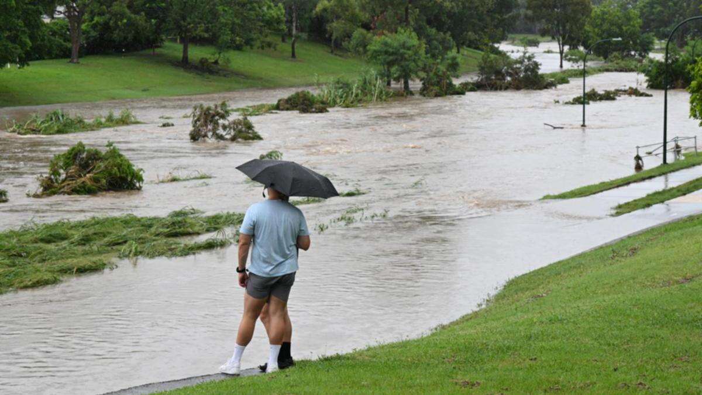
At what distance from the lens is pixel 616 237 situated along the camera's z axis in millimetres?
22422

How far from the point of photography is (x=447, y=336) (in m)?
12.0

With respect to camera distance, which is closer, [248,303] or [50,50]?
[248,303]

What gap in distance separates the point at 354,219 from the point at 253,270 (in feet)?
57.0

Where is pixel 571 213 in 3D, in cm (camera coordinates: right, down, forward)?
(626, 46, 2700)

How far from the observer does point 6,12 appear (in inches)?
2329

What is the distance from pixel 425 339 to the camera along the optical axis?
1190 cm

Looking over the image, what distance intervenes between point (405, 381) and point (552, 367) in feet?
4.76

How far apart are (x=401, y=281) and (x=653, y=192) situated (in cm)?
1331

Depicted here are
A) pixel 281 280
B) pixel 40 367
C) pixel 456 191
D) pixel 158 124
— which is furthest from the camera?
pixel 158 124

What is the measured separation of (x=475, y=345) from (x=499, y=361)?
89 centimetres

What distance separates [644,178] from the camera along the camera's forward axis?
33531mm

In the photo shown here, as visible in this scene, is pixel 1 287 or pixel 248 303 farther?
pixel 1 287

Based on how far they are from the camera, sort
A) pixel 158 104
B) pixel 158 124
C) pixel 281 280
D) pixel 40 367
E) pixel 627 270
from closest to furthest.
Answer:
pixel 281 280 → pixel 40 367 → pixel 627 270 → pixel 158 124 → pixel 158 104

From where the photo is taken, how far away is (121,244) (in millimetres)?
23188

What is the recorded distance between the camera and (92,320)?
16125 millimetres

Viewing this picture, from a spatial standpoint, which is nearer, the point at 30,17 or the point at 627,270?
the point at 627,270

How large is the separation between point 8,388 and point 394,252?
1165cm

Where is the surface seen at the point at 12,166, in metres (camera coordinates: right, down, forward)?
(-13.92, -1.28, 39.19)

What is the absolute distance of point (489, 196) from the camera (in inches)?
1249

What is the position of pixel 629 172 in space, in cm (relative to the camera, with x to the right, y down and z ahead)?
(1092, -96, 3738)

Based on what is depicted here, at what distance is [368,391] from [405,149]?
3810cm

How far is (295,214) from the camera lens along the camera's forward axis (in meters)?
9.94
